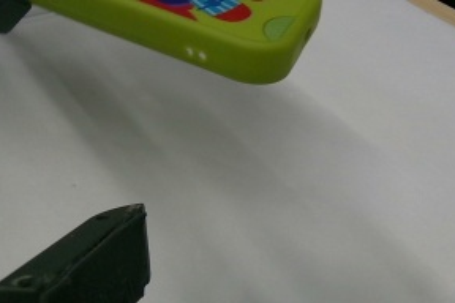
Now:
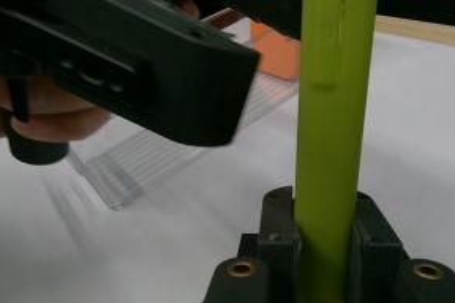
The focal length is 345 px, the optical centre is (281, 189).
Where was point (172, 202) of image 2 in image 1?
[41, 38]
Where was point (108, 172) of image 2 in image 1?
out of view
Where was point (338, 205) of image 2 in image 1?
moved
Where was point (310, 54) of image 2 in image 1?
moved
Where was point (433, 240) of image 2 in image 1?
[300, 123]
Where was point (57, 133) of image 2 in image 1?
out of view
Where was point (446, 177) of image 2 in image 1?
[329, 79]
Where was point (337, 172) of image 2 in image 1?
moved
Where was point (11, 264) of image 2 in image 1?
out of view
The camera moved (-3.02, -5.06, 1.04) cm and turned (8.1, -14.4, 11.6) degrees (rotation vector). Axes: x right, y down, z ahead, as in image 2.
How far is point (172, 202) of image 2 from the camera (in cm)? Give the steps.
Same point in image 1: (41, 38)
Lens distortion: small
With the camera's turn undone = (41, 38) rotated by (-8.1, 14.4, -11.6) degrees = (142, 142)
Parallax in y = 142 - 202 = -60 px
Pixels from centre = 142 - 189 = -47 px
Depth = (focal length * move down - pixels from centre * move ahead) / parallax = (345 * (-5.06) - (-47) * 1.04) / (-60) = (-1745.7 - (-48.88)) / (-60) = -1696.82 / (-60) = 28.3 cm
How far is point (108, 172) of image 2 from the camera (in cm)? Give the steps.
Same point in image 1: out of view, so can't triangulate
Estimated depth: about 32.2 cm
